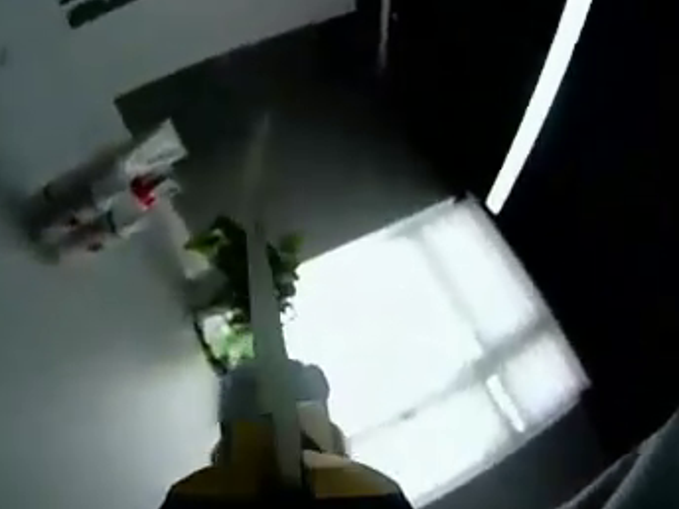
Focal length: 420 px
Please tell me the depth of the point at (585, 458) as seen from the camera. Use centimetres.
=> about 229.0cm
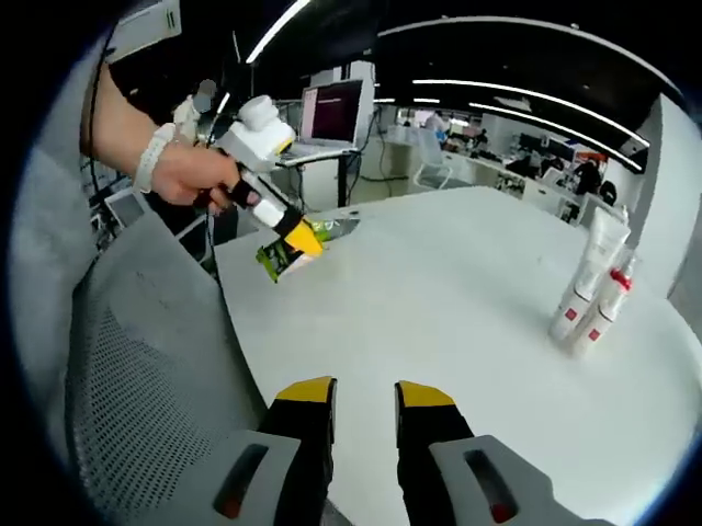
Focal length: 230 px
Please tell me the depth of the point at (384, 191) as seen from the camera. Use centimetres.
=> about 312.4cm
